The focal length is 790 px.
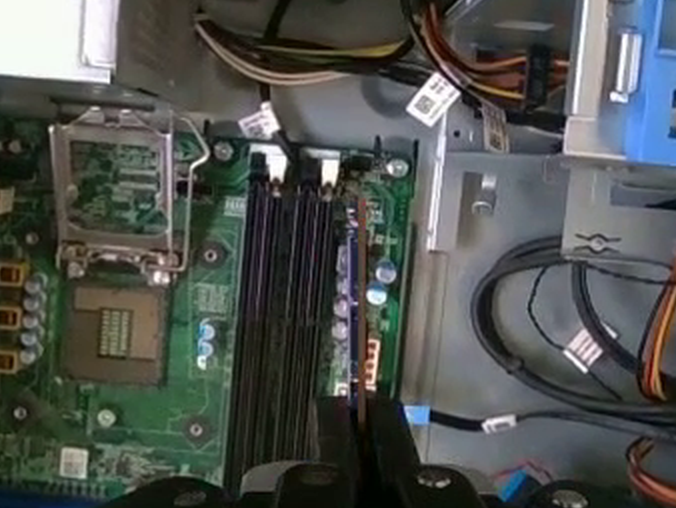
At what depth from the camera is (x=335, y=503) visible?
0.366ft

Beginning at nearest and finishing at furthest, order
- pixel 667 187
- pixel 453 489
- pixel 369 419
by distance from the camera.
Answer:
pixel 453 489 < pixel 369 419 < pixel 667 187

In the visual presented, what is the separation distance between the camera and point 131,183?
0.323 meters

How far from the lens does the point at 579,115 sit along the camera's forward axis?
0.179 m

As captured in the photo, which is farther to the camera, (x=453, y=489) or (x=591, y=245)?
(x=591, y=245)

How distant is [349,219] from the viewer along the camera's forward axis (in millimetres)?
322

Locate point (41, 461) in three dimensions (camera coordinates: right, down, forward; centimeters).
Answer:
(-12.8, 8.9, 33.8)

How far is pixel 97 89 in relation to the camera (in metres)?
0.204

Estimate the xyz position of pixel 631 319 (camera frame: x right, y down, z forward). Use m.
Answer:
(0.128, 0.028, 0.353)

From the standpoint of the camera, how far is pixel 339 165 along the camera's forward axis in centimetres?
31.3

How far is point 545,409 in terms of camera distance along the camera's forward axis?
0.356 m

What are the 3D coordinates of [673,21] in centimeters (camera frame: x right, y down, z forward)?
(7.5, -5.2, 17.7)

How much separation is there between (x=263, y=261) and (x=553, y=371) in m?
0.139

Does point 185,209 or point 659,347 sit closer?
point 659,347

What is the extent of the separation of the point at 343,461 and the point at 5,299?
0.237 metres

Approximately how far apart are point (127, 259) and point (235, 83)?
8.6 centimetres

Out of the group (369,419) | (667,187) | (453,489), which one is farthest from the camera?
(667,187)

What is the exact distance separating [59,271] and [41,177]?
0.040 m

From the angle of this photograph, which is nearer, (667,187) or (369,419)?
(369,419)

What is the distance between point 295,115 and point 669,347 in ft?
0.621

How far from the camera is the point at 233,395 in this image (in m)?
0.332

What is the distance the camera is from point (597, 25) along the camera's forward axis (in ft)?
0.577

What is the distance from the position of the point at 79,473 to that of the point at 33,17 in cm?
22.4
